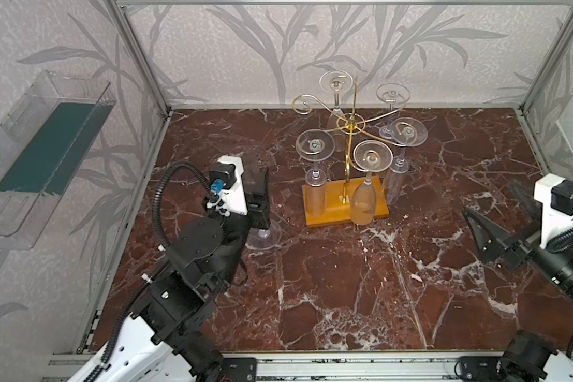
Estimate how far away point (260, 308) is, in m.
0.84
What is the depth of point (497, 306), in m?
0.85
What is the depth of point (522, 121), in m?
1.23
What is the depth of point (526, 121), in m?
1.25
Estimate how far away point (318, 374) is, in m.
0.77
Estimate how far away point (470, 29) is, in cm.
106.9
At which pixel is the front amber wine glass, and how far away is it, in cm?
(371, 156), 68.9 cm
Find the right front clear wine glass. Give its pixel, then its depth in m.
(406, 132), 0.720 m
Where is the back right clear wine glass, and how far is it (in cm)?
(390, 94), 80.1 cm
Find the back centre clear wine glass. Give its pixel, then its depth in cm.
(337, 82), 81.2 cm
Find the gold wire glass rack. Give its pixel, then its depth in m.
(351, 125), 0.760 m
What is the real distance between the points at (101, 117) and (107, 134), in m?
0.27
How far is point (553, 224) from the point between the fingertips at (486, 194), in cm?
11.2
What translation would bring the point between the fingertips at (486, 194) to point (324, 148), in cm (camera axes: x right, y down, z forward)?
-24.8, -6.8, 12.0
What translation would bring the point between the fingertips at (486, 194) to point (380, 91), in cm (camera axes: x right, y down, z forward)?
-13.0, -18.5, 22.5
